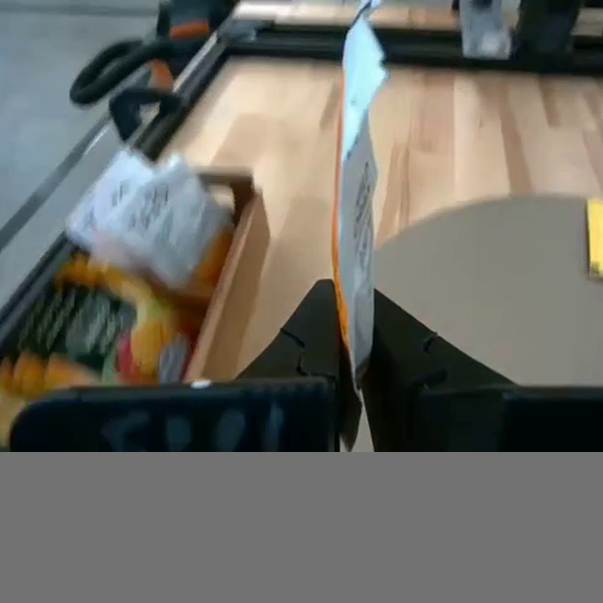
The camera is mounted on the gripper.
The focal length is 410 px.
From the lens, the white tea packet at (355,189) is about 8 cm away.
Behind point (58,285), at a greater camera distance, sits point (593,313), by 5 cm.
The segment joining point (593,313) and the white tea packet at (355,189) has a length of 26 cm.
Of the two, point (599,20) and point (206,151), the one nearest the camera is point (206,151).
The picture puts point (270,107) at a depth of 43 cm.
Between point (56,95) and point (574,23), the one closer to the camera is point (574,23).
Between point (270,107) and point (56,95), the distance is 222 cm.
